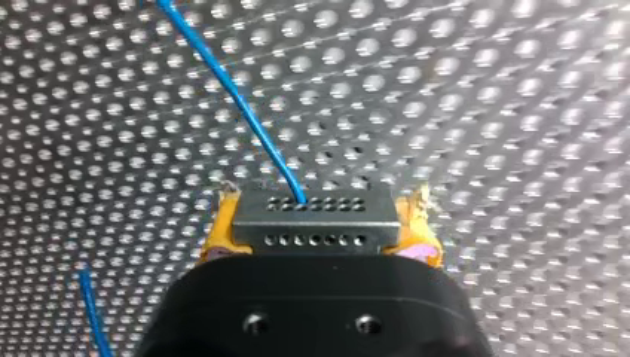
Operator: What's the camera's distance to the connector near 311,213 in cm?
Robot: About 11.8 cm.
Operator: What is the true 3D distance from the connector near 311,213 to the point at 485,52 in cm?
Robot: About 16.4 cm.
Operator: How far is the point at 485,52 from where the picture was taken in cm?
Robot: About 23.3 cm.
